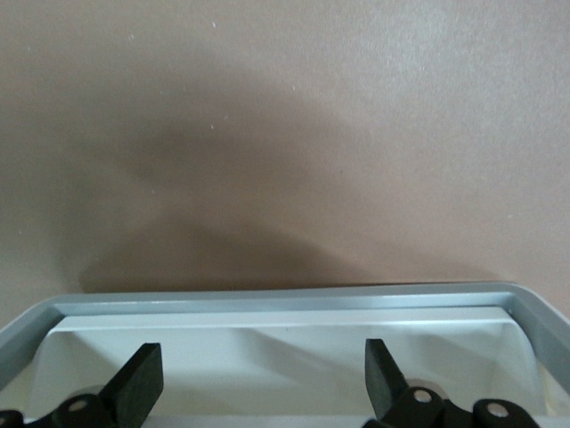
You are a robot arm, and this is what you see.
distance from camera to the surface at (374,100)?
A: 0.342 metres
B: 0.162 metres
Answer: B: 0.162 metres
distance from camera to the surface at (273,50)?
A: 0.157 metres
B: 0.100 metres
C: 0.246 metres
D: 0.387 metres
Answer: A: 0.157 metres
distance from camera to the surface at (460,40)?
A: 0.090 metres
B: 0.054 metres
C: 0.150 metres
Answer: C: 0.150 metres
distance from camera to the surface at (450,237)?
A: 0.728 metres
B: 0.368 metres
C: 0.186 metres
D: 1.440 metres
Answer: C: 0.186 metres
distance from camera to the surface at (199,206)?
A: 0.515 metres
B: 0.190 metres
C: 0.313 metres
Answer: B: 0.190 metres
